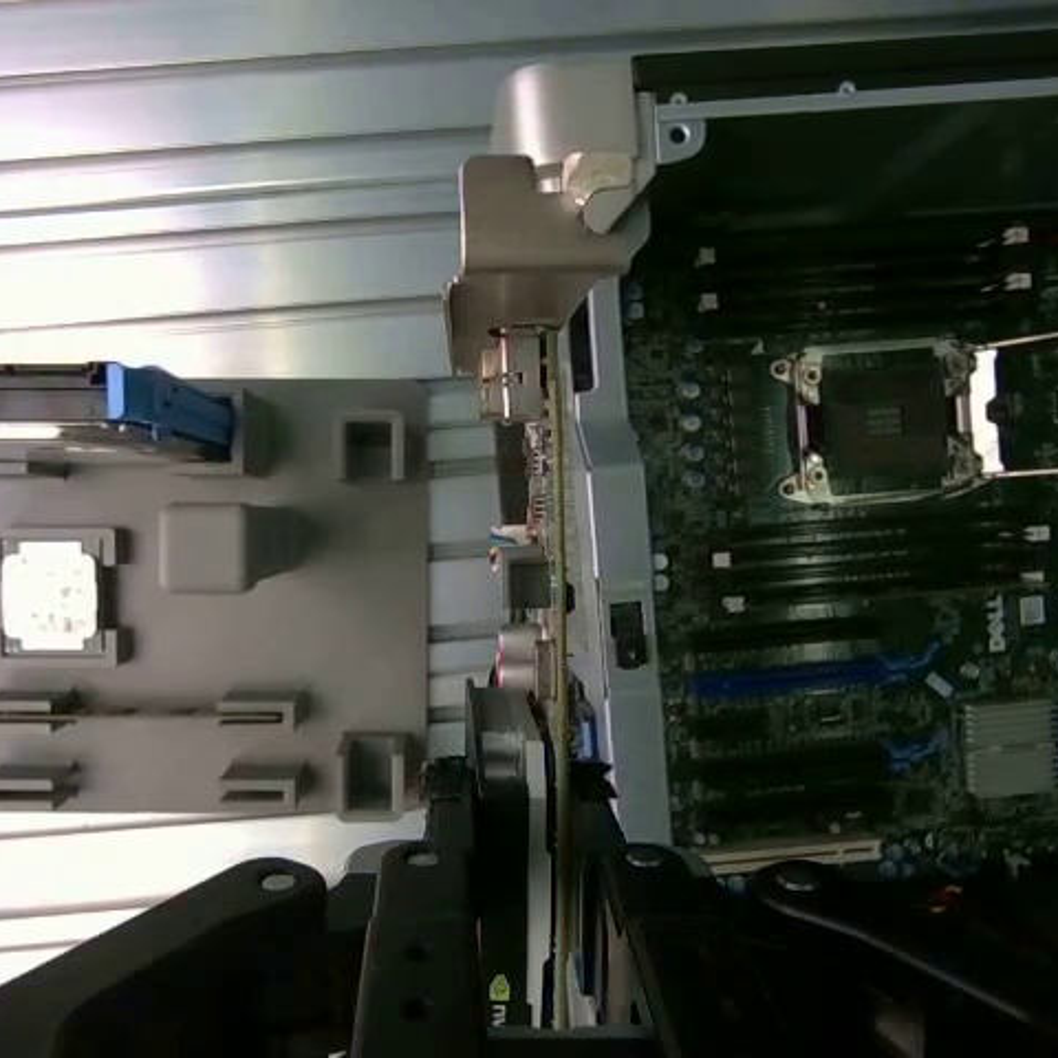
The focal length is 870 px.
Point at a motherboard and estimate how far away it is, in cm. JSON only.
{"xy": [902, 430], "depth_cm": 40.2}
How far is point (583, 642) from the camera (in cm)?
29.0
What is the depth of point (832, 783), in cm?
40.7
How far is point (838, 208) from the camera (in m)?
0.381
